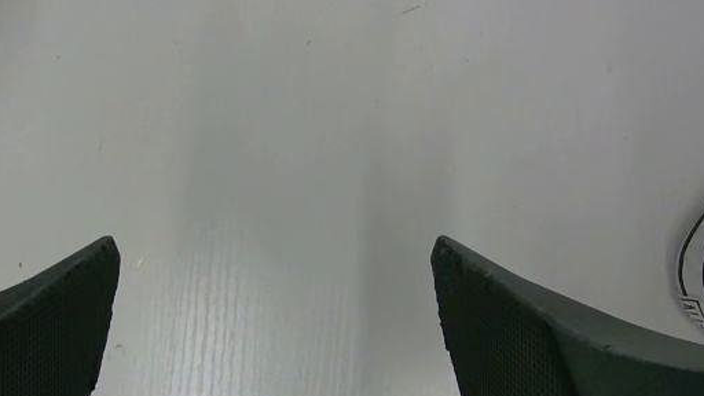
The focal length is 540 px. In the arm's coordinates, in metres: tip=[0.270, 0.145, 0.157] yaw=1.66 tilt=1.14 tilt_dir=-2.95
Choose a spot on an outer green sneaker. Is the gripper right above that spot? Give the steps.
Outer green sneaker: at (699, 270)
Spot straight below the gripper: (333, 284)
Offset right in the picture: about 0.165 m
Offset up in the picture: about 0.001 m
Picture right, in the arm's axes = (cos(yaw), sin(yaw)) = (cos(1.66), sin(1.66)) = (-0.089, 0.996)
Picture up, in the arm's axes = (-sin(yaw), cos(yaw)) = (-0.996, -0.089)
Move = offset right * picture right + offset up * picture up = 0.165 * (-0.089, 0.996) + 0.001 * (-0.996, -0.089) = (-0.016, 0.164) m
New position = tip + move = (0.270, 0.145) + (-0.016, 0.164) = (0.254, 0.309) m
Distance to move = sqrt((-0.016)^2 + 0.164^2) = 0.165 m
Lined up (within 0.02 m)? 0.165 >= 0.02, so no
